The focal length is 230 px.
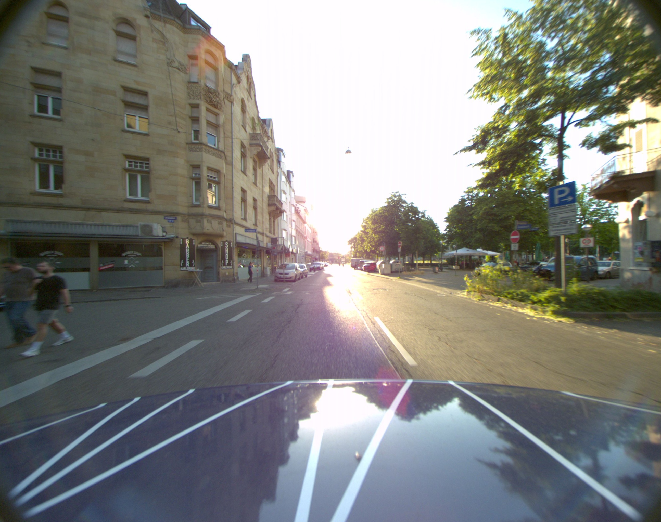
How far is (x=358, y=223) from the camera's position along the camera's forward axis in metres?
78.4

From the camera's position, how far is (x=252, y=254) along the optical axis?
21040 mm

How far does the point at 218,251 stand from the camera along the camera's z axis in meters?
16.2

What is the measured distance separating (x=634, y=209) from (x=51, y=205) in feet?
92.0

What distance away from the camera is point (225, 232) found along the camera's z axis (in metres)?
16.1

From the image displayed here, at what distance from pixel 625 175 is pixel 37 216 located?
28.6 metres

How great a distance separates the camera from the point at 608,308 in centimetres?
601

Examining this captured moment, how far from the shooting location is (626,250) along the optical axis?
1099 centimetres

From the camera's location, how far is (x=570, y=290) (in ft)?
21.7

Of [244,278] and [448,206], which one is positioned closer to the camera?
[244,278]

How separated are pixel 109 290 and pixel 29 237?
12.6ft

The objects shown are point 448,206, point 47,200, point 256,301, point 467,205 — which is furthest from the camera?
point 448,206

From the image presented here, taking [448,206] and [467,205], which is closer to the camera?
[467,205]

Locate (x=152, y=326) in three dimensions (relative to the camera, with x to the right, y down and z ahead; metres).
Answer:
(-4.99, 1.75, 6.46)

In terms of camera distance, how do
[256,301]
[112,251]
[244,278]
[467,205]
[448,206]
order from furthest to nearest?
[448,206] > [467,205] > [244,278] > [112,251] > [256,301]

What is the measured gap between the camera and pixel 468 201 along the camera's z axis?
109 feet

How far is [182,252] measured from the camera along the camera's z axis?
14.2m

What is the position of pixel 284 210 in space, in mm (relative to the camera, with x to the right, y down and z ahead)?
(-6846, -7615, 33609)

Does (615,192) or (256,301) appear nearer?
(256,301)

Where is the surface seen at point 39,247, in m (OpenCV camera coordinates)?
(-17.54, -0.95, 13.92)

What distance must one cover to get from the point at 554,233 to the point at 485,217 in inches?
945

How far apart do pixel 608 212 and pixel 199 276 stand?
4915 centimetres

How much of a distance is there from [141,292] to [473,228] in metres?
34.0
